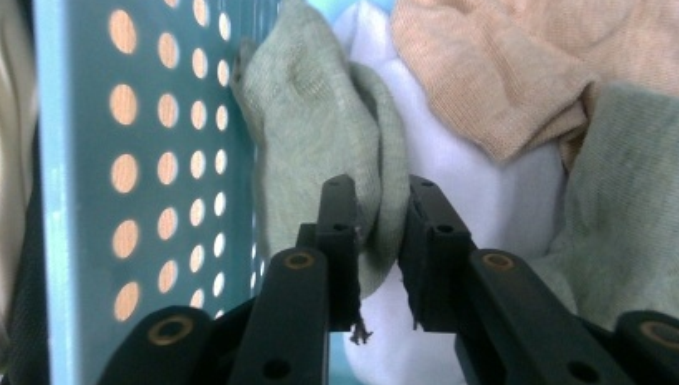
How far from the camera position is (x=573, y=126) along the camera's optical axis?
0.114 m

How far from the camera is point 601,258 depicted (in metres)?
0.095

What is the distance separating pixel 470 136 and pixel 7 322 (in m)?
0.245

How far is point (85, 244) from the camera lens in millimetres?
71

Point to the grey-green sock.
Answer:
[322, 125]

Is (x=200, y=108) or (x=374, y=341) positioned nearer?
(x=200, y=108)

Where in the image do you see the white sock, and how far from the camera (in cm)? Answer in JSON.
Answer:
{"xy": [490, 196], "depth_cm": 12.0}

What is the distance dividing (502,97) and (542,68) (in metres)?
0.016

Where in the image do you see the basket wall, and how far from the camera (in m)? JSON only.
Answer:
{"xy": [80, 156], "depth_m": 0.068}

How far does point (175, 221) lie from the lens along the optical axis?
0.329ft

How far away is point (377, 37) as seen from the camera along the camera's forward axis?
0.124 meters

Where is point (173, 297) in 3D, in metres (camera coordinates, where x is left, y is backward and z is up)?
(0.047, -0.103, -0.030)

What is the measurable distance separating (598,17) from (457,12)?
0.145 ft

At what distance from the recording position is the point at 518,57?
11.4 centimetres

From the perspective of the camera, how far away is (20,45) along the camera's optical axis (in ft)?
0.522

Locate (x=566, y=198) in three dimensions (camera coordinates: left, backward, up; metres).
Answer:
(-0.069, -0.109, -0.002)

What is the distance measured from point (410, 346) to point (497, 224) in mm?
52

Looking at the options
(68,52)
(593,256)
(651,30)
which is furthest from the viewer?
(651,30)

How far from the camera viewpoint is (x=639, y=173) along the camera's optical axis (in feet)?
0.266

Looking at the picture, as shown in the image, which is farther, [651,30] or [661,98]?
[651,30]
